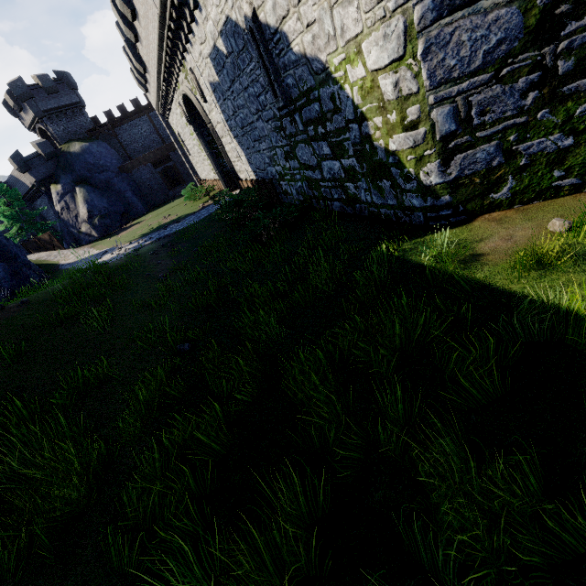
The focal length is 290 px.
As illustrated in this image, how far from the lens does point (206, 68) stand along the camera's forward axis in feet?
41.4

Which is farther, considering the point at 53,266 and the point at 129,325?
the point at 53,266

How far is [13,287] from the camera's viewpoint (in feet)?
68.4

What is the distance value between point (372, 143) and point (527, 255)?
3.91 meters

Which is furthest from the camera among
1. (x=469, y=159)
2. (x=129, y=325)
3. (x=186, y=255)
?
(x=186, y=255)

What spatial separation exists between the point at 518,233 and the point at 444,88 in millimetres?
2742

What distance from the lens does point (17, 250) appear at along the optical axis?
22.0m

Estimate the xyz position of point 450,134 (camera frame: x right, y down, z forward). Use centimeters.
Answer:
(281, -284, 524)

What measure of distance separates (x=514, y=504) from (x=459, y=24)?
607 cm

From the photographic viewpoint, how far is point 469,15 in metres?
4.30

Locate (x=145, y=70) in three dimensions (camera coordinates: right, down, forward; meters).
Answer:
(-10.99, -16.57, 21.78)

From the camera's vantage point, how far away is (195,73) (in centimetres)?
1417

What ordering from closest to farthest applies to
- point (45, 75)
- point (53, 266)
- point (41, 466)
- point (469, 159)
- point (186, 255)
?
point (41, 466)
point (469, 159)
point (186, 255)
point (53, 266)
point (45, 75)

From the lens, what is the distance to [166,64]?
16812 millimetres

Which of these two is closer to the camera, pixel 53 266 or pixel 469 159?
pixel 469 159

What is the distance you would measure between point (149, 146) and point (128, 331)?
45.1 meters

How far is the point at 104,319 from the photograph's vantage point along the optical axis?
709 cm

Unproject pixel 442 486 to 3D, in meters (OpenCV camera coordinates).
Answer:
(1.23, 1.60, 2.42)

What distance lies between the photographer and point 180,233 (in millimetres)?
17188

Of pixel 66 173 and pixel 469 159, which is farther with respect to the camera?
pixel 66 173

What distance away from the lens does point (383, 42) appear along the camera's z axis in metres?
4.93

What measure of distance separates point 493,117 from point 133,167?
41.5 metres

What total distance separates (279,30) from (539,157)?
6.40 meters
